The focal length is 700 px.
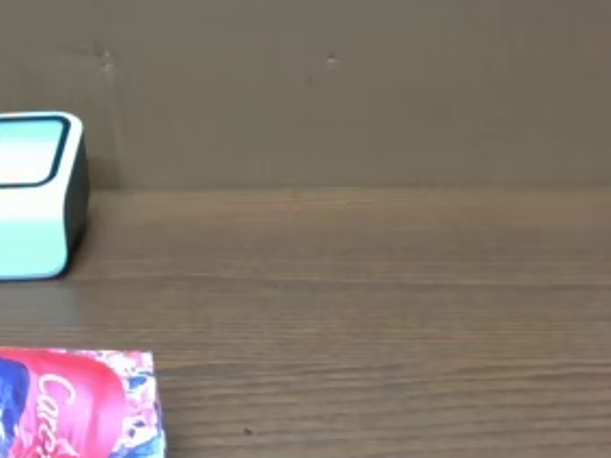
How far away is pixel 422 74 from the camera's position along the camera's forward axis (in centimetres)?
60.2

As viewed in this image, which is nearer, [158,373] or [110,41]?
[158,373]

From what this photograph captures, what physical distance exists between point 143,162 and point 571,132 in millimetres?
386

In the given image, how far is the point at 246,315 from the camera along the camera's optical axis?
1.503 ft

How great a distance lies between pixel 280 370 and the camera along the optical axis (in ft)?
1.336

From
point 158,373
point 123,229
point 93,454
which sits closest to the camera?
point 93,454

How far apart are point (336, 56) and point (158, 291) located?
0.839ft

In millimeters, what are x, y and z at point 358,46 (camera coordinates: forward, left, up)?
(591, -44, 155)

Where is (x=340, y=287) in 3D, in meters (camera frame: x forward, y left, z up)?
(0.489, -0.024, -0.040)

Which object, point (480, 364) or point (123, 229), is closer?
point (480, 364)

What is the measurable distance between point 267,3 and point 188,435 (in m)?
0.366

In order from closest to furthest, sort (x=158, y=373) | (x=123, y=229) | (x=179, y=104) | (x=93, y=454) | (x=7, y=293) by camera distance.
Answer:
1. (x=93, y=454)
2. (x=158, y=373)
3. (x=7, y=293)
4. (x=123, y=229)
5. (x=179, y=104)

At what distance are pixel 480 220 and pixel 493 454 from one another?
0.876 feet

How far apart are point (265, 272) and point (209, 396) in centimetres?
13.9

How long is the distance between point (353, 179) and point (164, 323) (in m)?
0.262

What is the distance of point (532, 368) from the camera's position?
40.8 centimetres

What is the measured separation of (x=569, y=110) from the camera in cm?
61.7

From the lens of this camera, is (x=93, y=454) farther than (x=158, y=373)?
No

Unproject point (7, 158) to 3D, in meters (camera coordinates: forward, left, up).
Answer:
(0.510, 0.223, 0.053)

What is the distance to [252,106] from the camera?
0.615 metres

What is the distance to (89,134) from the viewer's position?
628 mm

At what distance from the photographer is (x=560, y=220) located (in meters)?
0.582

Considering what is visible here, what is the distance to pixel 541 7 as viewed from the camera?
0.577 metres
